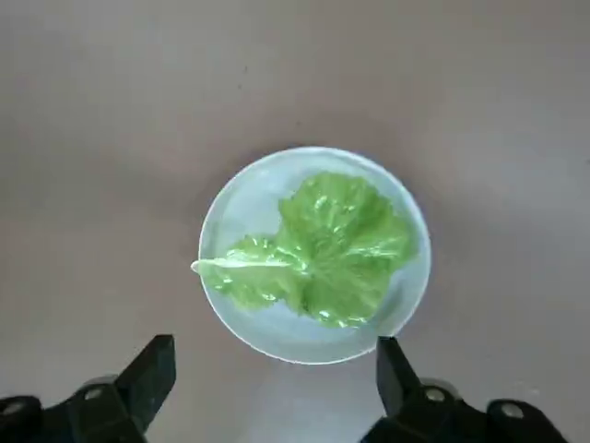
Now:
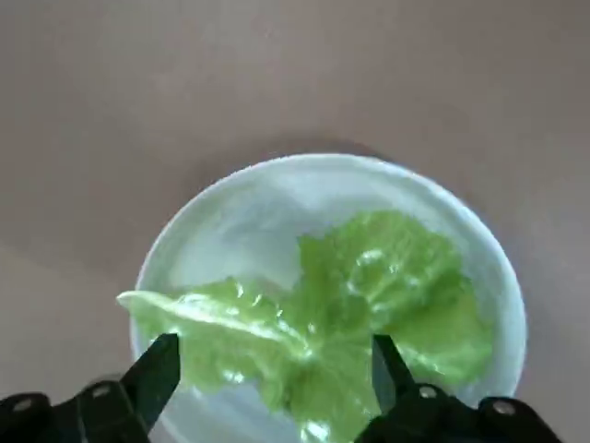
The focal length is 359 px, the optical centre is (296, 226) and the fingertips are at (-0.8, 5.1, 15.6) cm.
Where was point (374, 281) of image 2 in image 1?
[328, 214]
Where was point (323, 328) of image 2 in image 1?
[309, 250]
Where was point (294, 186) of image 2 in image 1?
[268, 174]
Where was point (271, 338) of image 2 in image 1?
[281, 265]
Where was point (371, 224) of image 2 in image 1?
[315, 183]
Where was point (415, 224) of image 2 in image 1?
[340, 175]
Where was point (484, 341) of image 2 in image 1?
[404, 230]
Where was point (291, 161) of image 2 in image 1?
[263, 161]
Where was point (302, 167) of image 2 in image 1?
[270, 162]
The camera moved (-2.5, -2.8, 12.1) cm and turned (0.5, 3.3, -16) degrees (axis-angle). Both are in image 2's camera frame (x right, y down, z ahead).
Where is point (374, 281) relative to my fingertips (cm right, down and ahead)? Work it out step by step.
Same point in image 1: (328, 214)
Lens distortion: small
Without the rotation = (328, 214) rotated by (-0.5, -3.3, 16) degrees = (309, 224)
Parallax in x = 309 − 374 = -65 px
Pixels from centre = 309 − 296 = 13 px
Depth = (focal length × move right − pixels from centre × move ahead) / parallax = (359 × (-2.5) − 13 × 12.1) / (-65) = (-897.5 − 157.3) / (-65) = -1054.8 / (-65) = 16.2 cm
Right of the camera = (x − centre x) × depth / focal length = (374 − 296) × 16.2 / 359 = 3.5 cm
Down from the camera = (y − centre y) × depth / focal length = (281 − 226) × 16.2 / 359 = 2.5 cm
Offset = (right, down, depth) − fingertips = (3.5, 2.5, 16.2) − (-0.8, 5.1, 15.6) = (4.3, -2.6, 0.6) cm
Between the fingers? no
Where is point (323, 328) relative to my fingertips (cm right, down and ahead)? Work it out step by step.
Same point in image 1: (309, 250)
Lens distortion: small
Without the rotation = (309, 250) rotated by (-0.5, -3.3, 16) degrees = (281, 253)
Parallax in y = 253 − 328 = -75 px
Pixels from centre = 253 − 226 = 27 px
Depth = (focal length × move down − pixels from centre × move ahead) / parallax = (359 × (-2.8) − 27 × 12.1) / (-75) = (-1005.2 − 326.7) / (-75) = -1331.9 / (-75) = 17.8 cm
Right of the camera = (x − centre x) × depth / focal length = (323 − 296) × 17.8 / 359 = 1.3 cm
Down from the camera = (y − centre y) × depth / focal length = (328 − 226) × 17.8 / 359 = 5.1 cm
Offset = (right, down, depth) − fingertips = (1.3, 5.1, 17.8) − (-0.8, 5.1, 15.6) = (2.1, 0.0, 2.2) cm
Between the fingers? no
